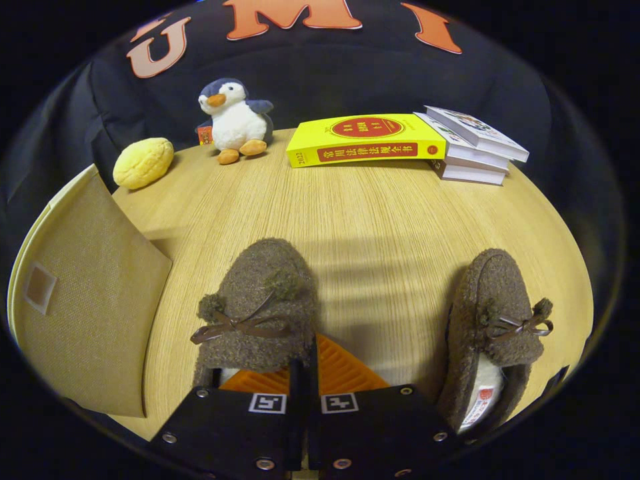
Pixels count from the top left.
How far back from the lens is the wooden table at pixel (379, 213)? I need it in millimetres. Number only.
275

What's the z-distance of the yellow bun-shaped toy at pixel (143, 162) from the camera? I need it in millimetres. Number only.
359

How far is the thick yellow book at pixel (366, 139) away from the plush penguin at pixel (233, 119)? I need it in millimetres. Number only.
272

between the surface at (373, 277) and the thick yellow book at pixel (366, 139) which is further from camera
thick yellow book at pixel (366, 139)

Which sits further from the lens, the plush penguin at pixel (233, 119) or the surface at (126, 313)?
plush penguin at pixel (233, 119)

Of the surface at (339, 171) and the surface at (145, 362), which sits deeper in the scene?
surface at (339, 171)

